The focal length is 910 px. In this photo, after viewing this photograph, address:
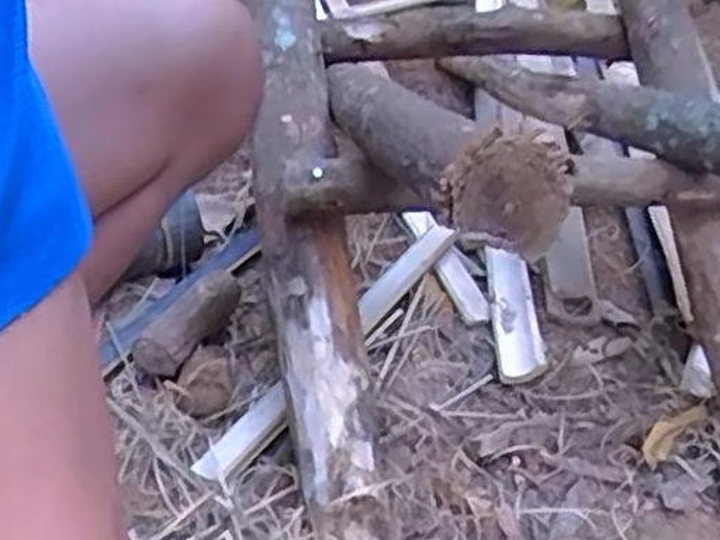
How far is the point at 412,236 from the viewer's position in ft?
3.28

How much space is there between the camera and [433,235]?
946 millimetres

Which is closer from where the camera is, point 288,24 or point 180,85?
point 180,85

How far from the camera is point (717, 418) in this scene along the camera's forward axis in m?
0.76

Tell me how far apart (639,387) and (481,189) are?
0.45 m

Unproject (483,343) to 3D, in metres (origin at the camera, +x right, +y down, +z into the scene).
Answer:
(0.117, 0.070, 0.860)

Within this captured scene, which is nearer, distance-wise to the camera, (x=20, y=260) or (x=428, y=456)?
(x=20, y=260)

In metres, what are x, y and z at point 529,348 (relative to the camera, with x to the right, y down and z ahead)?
(0.155, 0.071, 0.828)

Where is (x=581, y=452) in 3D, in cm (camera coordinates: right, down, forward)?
(18.4, 15.1, 74.9)

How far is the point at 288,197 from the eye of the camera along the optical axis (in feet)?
2.21

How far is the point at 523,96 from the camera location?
0.97m

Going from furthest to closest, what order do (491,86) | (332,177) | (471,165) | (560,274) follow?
1. (491,86)
2. (560,274)
3. (332,177)
4. (471,165)

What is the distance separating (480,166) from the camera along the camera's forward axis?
423 mm

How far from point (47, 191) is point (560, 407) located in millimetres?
596

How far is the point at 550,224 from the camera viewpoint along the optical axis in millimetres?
431

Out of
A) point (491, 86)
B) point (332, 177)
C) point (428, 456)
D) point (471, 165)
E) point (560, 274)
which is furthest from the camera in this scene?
point (491, 86)

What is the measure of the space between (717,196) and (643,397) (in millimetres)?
187

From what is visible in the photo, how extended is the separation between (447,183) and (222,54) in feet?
0.43

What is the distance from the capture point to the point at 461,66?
1.24m

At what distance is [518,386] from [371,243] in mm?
274

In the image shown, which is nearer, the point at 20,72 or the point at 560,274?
the point at 20,72

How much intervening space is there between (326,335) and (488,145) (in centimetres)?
28.6

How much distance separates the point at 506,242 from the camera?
433mm
